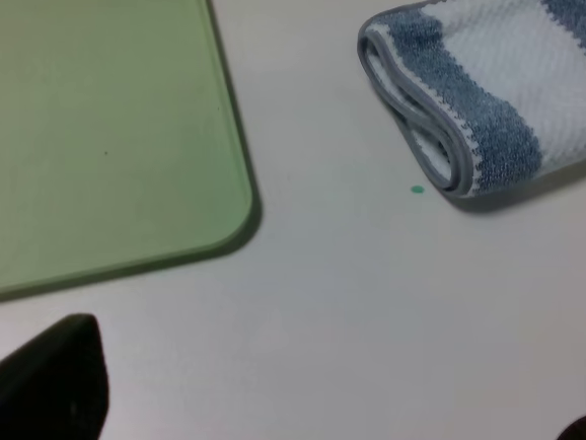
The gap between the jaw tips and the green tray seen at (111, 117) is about 33.6 cm.
